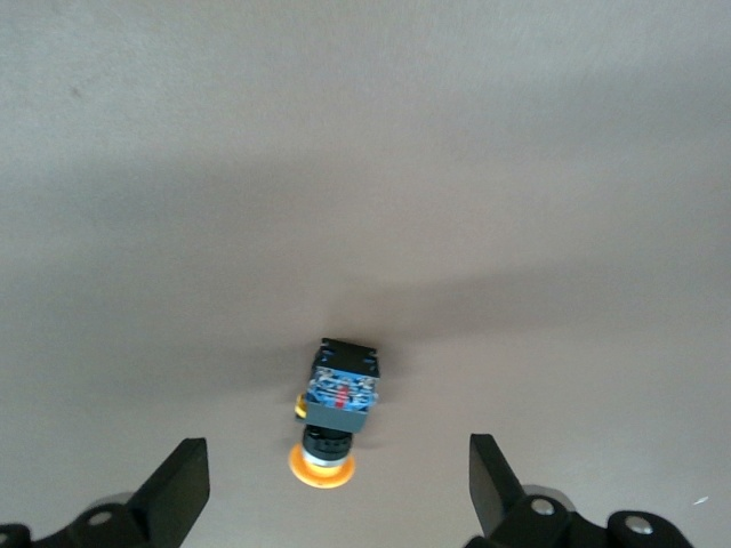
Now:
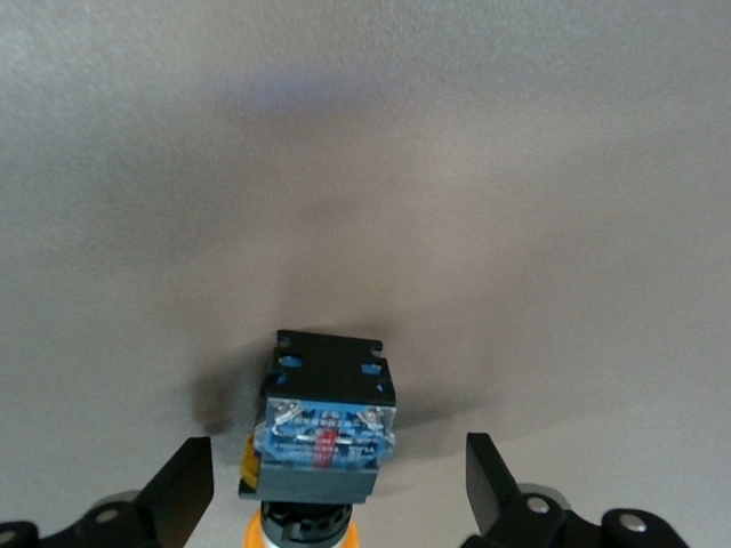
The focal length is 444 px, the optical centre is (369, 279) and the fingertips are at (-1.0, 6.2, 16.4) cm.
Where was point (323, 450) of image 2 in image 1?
[341, 397]
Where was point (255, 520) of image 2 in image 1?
[299, 439]
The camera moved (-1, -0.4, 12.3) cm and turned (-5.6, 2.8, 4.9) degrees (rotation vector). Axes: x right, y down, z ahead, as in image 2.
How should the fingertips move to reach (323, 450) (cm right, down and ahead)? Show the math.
In image 1: (341, 397)
Lens distortion: small
Corrected for the turn = (341, 397) rotated by (5.6, -2.8, -4.9) degrees = (328, 355)
Disparity in y = 355 − 450 = -95 px
Pixels from centre = 355 − 279 = 76 px
Depth = (focal length × move down − pixels from centre × move ahead) ÷ disparity = (444 × (-0.4) − 76 × 12.3) ÷ (-95) = (-177.6 − 934.8) ÷ (-95) = -1112.4 ÷ (-95) = 11.7 cm
Right of the camera = (x − centre x) × depth ÷ focal length = (323 − 369) × 11.7 ÷ 444 = -1.2 cm
Down from the camera = (y − centre y) × depth ÷ focal length = (450 − 279) × 11.7 ÷ 444 = 4.5 cm
From the fingertips = (right, down, depth) − fingertips = (-1.2, 4.5, 11.7) − (-1.0, 6.2, 16.4) = (-0.2, -1.7, -4.7) cm
If I closed now, would that point be between the fingertips? no
